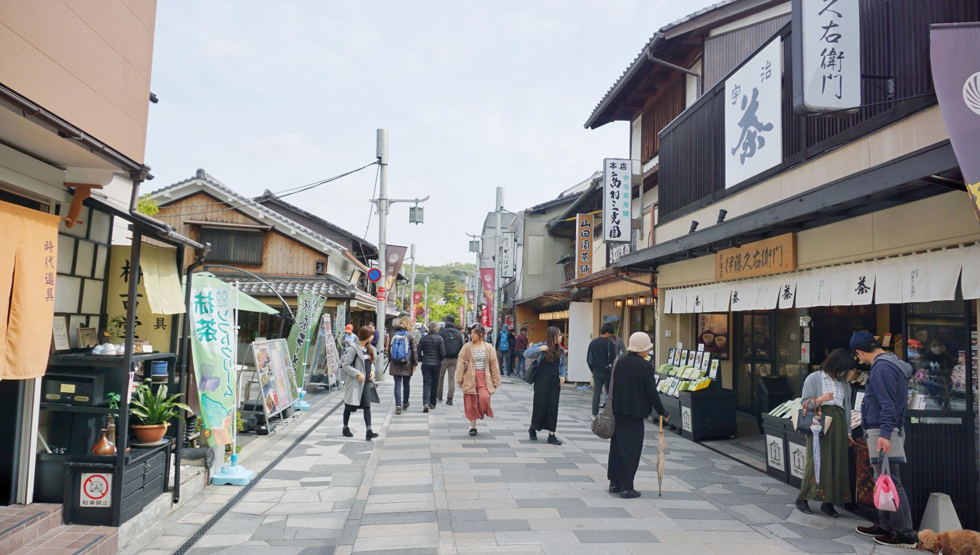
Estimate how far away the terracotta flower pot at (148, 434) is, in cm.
584.0
